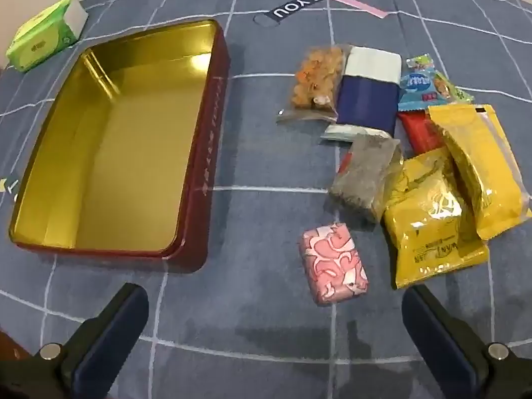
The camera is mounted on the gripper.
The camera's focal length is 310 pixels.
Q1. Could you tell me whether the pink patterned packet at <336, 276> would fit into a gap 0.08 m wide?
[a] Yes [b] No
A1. [a]

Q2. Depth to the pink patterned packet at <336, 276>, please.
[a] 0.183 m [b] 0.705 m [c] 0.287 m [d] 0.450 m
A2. [a]

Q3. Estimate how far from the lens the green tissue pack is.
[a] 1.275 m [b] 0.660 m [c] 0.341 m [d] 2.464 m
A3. [c]

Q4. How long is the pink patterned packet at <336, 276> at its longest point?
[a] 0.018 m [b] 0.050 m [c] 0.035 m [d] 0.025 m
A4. [b]

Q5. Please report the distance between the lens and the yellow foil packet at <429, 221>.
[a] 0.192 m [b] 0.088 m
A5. [a]

